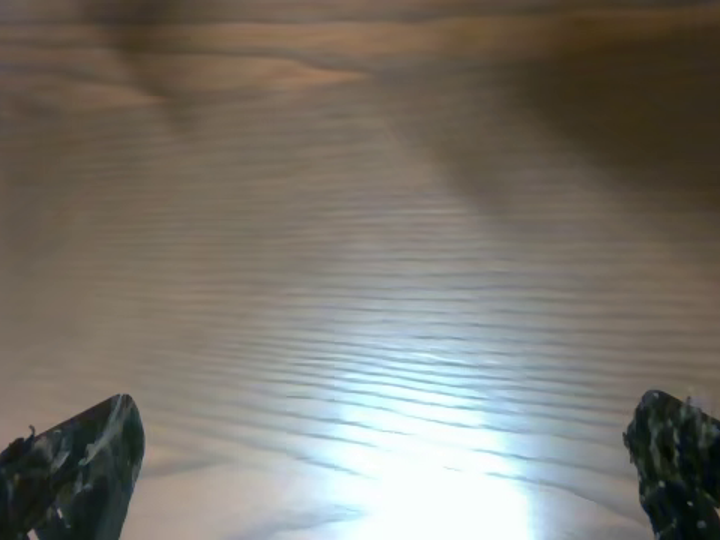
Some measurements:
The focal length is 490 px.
In this picture, how far from the camera is pixel (252, 275)?
9.1 in
depth from camera for pixel (267, 293)
9.0 in
Find the depth of pixel (174, 404).
10.0 in
